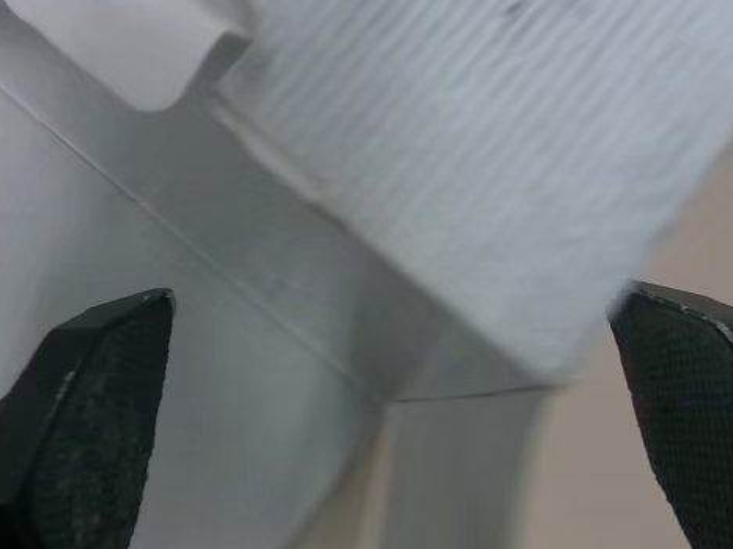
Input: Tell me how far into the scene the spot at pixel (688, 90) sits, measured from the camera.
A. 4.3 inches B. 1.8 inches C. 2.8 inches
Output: C
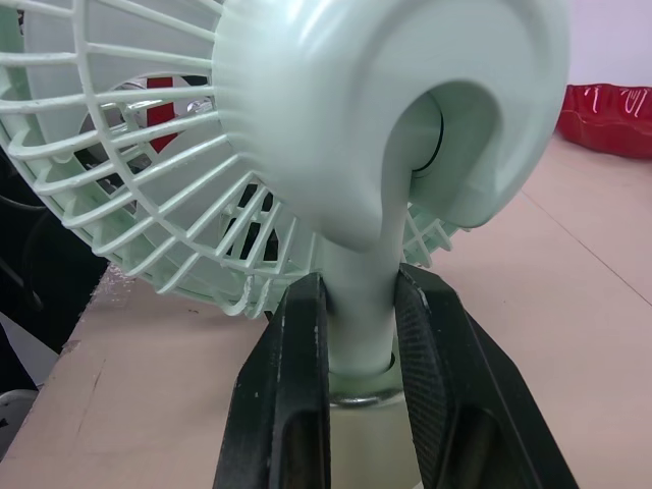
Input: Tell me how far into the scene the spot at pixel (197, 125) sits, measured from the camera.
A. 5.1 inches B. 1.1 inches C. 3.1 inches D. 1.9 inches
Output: C
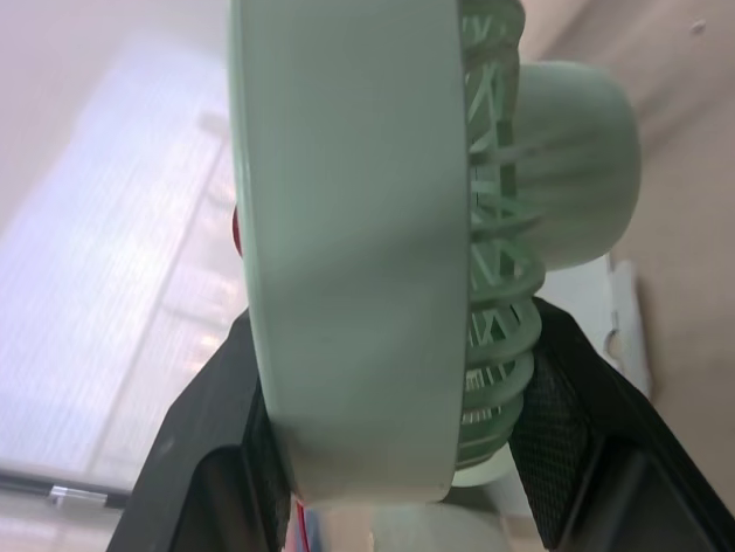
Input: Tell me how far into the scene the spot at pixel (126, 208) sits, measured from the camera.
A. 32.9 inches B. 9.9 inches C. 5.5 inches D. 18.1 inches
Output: A
